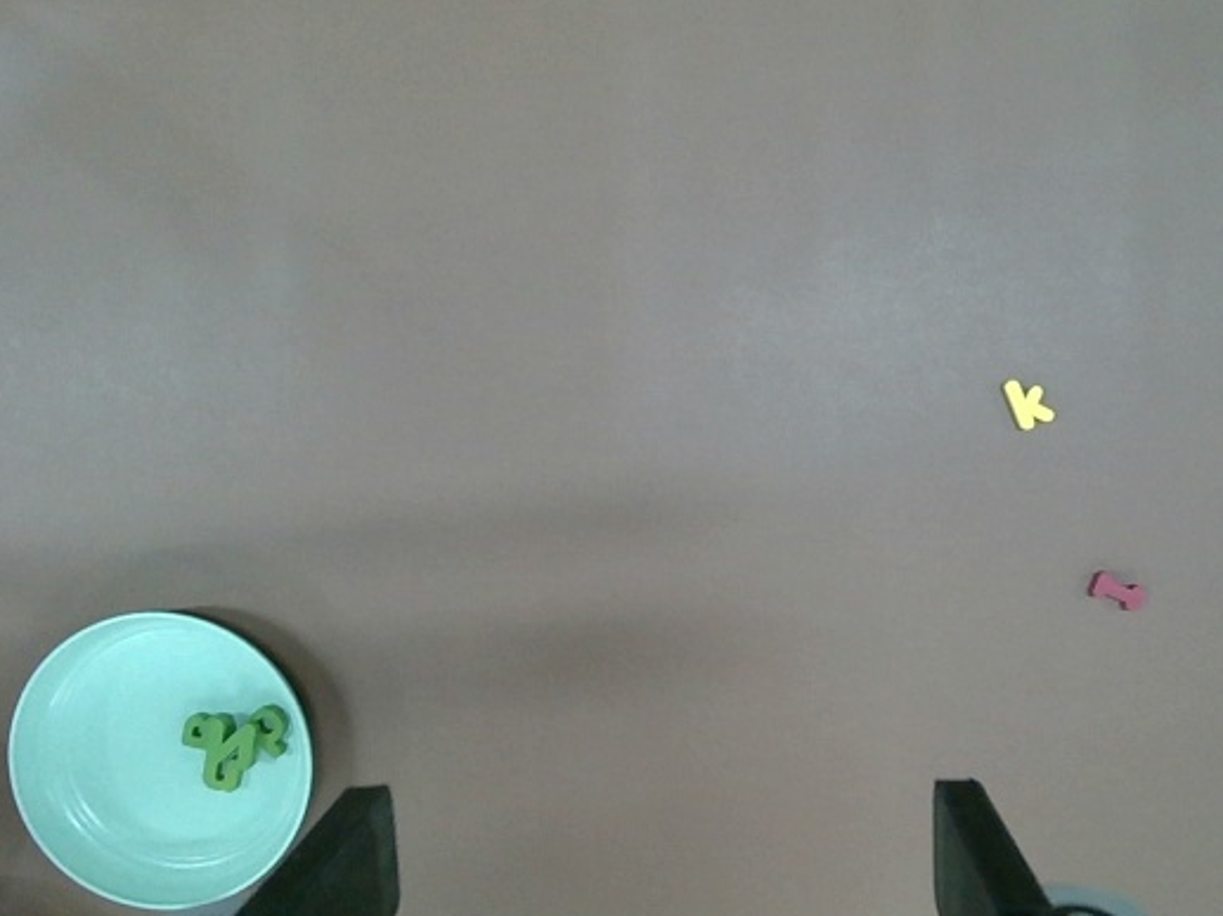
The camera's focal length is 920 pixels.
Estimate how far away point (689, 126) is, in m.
0.58
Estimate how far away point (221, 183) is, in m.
0.59
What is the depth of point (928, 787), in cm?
61.2
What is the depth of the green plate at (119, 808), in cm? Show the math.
True size ≈ 19.6 cm
Edge pixels: (160, 614), (160, 907)
Size in pixels = 907 − 614 = 293 px
Distance = focal length × true size ÷ size in pixels = 920 × 19.6 ÷ 293 = 61.5 cm
